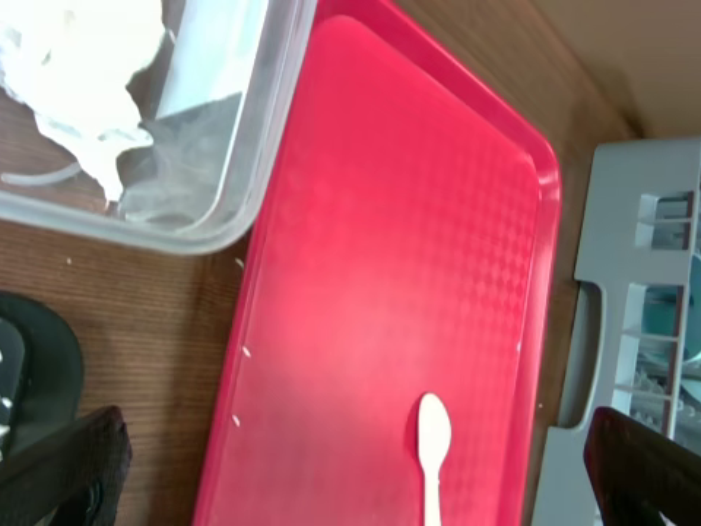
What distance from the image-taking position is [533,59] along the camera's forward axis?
16.67 inches

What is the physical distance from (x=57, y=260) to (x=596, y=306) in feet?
1.531

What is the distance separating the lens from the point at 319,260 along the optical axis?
0.862 ft

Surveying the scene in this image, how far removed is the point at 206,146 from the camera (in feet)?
0.486

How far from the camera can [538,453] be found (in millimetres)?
443

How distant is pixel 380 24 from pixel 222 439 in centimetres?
24.8

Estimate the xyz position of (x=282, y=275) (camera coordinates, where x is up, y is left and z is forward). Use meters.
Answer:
(-0.006, 0.035, 0.248)

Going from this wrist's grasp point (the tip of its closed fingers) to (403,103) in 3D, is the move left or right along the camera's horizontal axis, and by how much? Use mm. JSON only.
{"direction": "right", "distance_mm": 33}

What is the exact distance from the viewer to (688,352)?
42.4cm

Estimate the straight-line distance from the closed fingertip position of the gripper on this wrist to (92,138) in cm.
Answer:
13.8

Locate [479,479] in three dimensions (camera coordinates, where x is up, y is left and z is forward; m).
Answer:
(-0.173, -0.103, 0.374)

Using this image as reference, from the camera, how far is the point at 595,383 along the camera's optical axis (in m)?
0.441

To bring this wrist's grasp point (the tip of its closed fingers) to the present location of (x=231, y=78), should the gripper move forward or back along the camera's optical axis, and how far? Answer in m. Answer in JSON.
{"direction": "forward", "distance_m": 0.050}

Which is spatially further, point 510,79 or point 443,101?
point 510,79

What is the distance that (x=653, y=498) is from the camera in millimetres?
74

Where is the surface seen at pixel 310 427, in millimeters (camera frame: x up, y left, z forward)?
(-90, 22, 261)

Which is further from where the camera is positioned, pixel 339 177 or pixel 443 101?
pixel 443 101

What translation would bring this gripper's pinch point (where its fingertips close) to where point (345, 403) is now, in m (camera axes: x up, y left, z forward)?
(-0.049, 0.004, 0.182)

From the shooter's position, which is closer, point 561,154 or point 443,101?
point 443,101

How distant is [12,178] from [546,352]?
0.434m

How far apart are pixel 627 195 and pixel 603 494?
0.470m

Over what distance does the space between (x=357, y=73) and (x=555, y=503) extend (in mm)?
411

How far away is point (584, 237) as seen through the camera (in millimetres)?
494

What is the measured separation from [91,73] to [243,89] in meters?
0.056

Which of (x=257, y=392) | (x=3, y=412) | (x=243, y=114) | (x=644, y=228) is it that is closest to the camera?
(x=243, y=114)

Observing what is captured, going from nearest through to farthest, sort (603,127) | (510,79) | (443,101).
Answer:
(443,101), (510,79), (603,127)

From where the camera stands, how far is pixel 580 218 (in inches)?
19.53
